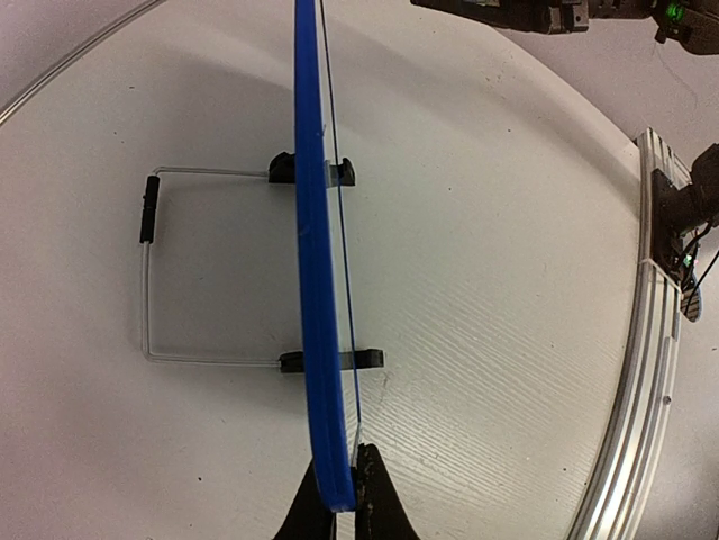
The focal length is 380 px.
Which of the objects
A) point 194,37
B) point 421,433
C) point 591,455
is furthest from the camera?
point 194,37

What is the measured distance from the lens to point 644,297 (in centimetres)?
38.0

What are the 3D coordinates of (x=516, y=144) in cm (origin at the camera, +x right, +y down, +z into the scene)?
(20.0, -14.2, 41.6)

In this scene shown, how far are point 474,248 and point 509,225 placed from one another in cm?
5.6

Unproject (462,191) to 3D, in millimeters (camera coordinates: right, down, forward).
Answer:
(111, -70, 364)

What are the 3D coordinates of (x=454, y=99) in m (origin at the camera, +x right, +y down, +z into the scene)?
(0.125, -0.194, 0.417)

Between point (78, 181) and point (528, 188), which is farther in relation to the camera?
point (528, 188)

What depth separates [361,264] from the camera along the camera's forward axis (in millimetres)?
309

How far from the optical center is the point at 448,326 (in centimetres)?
30.8

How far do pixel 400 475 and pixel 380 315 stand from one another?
125 mm

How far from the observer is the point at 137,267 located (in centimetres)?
26.3

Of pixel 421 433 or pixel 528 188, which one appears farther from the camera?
pixel 528 188

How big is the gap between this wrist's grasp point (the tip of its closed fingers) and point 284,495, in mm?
182

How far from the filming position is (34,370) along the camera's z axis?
21.2cm

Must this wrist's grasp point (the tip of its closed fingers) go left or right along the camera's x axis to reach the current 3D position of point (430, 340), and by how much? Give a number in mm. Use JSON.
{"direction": "right", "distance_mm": 65}

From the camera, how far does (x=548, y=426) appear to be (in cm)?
29.6

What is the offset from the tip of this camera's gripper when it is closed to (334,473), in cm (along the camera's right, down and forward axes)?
(-0.3, -1.9, -4.1)

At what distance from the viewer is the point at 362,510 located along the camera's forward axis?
0.064m

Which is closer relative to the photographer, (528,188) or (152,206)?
(152,206)

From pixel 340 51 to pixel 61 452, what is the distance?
1.570ft

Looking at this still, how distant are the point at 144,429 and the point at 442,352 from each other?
0.768 feet

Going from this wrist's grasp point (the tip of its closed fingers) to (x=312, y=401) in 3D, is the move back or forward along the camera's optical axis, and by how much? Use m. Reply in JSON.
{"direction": "back", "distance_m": 0.037}

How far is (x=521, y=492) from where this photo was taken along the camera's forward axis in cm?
26.9

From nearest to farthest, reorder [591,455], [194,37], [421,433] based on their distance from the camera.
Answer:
1. [421,433]
2. [591,455]
3. [194,37]

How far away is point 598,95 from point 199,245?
0.658 m

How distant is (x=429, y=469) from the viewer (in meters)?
0.261

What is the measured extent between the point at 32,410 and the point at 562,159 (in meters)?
0.612
